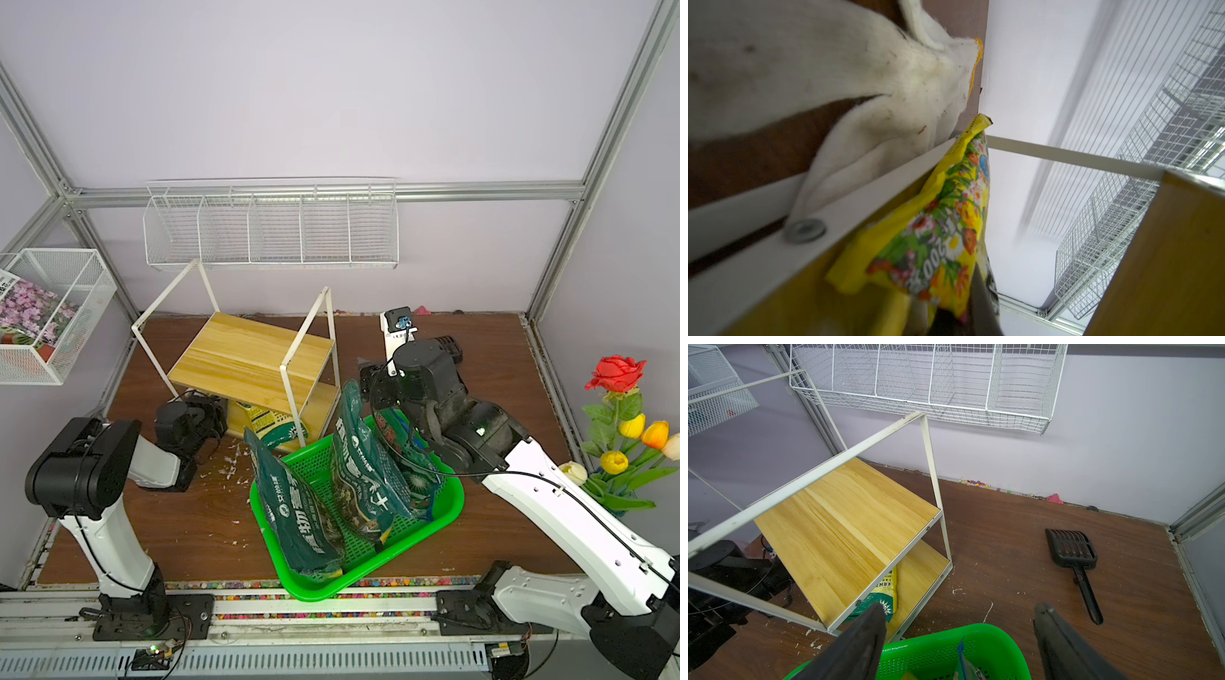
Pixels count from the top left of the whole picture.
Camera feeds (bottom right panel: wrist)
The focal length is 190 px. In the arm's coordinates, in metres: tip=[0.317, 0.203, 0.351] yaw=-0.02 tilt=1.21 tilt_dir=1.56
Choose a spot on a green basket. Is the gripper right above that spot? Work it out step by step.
Green basket: pixel (979, 628)
Spot straight below the gripper: (965, 672)
Offset right in the picture ≈ 0.025 m
Offset up in the picture ≈ 0.046 m
Picture right, in the arm's axes = (cos(yaw), sin(yaw)) = (cos(-0.02), sin(-0.02)) = (1.000, -0.020)
Picture up, in the arm's axes = (-sin(yaw), cos(yaw)) = (0.020, 1.000)
Move = offset right × picture right + offset up × picture up = 0.025 × (1.000, -0.020) + 0.046 × (0.020, 1.000) = (0.026, 0.045) m
Target = tip + move = (0.317, 0.203) + (0.026, 0.045) = (0.343, 0.248) m
Length of the move = √(0.026² + 0.045²) = 0.052 m
Lined up (within 0.02 m)? 0.052 ≥ 0.02, so no
